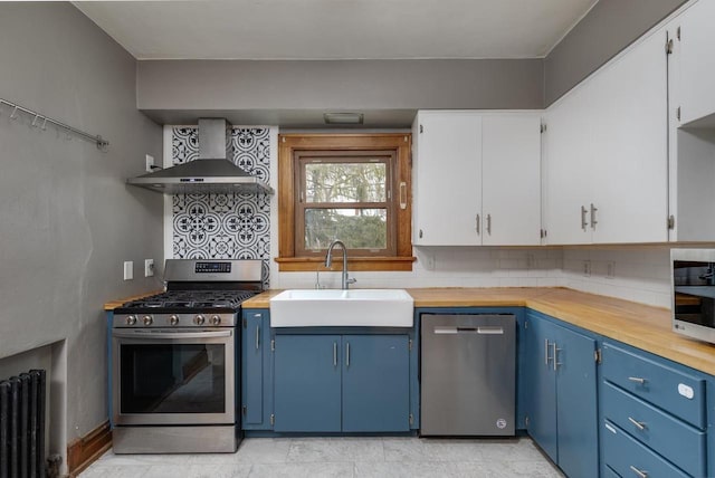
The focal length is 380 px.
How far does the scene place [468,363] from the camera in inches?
89.9

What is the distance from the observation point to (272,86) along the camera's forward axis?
2605 mm

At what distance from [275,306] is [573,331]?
1.57 metres

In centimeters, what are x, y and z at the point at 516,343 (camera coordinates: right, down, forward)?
(96, 63, 231)

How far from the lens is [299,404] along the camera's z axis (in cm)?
233

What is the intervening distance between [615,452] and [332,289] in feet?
6.28

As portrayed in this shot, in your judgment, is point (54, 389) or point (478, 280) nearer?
point (54, 389)

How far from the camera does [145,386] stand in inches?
88.6

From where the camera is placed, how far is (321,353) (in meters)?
2.32

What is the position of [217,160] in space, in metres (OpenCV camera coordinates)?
(-1.00, -0.56, 2.73)

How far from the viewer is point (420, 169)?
2.63 m

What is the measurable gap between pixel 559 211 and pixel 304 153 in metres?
1.87

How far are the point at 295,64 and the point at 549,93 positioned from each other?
1.72 metres

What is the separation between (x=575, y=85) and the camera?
2246 mm

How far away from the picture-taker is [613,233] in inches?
74.8

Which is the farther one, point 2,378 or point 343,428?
point 343,428

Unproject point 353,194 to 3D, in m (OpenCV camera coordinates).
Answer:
(-0.03, -0.35, 3.03)

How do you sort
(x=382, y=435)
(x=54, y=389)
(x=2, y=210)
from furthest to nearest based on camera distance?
(x=382, y=435), (x=54, y=389), (x=2, y=210)

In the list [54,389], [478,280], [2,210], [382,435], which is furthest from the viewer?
[478,280]

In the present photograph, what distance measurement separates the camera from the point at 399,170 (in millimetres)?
2975

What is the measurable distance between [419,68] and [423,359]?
191 cm

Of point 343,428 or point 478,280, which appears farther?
point 478,280

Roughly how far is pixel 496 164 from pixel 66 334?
2.74 metres
